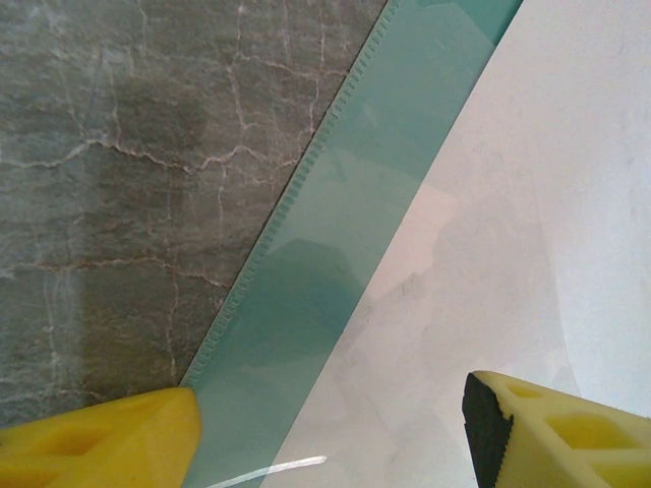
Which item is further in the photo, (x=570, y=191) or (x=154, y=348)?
(x=570, y=191)

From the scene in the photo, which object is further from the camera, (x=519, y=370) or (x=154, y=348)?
(x=519, y=370)

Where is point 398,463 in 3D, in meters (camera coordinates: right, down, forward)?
(0.025, 0.069, 0.126)

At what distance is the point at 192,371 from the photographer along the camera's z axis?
9.2cm

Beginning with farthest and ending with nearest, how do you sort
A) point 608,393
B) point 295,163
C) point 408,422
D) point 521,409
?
1. point 608,393
2. point 408,422
3. point 295,163
4. point 521,409

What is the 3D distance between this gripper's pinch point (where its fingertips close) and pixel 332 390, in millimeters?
17

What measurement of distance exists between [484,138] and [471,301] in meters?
0.049

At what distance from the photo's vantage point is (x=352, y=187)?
0.324ft

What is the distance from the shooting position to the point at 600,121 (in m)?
0.132

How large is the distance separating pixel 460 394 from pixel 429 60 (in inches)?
4.05

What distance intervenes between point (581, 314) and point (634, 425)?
10.0 cm

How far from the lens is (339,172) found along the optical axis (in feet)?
0.316

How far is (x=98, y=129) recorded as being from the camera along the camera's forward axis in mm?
74

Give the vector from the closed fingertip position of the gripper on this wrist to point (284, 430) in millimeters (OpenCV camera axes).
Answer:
(-11, 15, 12)

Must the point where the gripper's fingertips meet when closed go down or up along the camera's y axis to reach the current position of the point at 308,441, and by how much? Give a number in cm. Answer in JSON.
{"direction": "down", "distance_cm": 2.0}

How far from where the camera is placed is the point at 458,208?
11.5 centimetres

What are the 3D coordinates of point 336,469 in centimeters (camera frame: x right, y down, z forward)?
(0.5, 6.6, 11.6)

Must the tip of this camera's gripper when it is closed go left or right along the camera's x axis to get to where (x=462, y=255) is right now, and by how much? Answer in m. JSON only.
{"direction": "right", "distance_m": 0.041}

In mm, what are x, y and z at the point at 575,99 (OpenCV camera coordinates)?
(80, -46, 125)

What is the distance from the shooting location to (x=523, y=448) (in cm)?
6.6

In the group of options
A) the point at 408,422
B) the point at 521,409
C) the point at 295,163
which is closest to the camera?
the point at 521,409

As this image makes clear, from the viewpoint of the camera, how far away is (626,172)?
5.68 inches

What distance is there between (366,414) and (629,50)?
0.473 feet

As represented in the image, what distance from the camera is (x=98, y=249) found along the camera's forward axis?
78 mm

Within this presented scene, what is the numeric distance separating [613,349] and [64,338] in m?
0.197

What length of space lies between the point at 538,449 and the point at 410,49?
88 mm

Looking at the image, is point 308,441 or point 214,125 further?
point 308,441
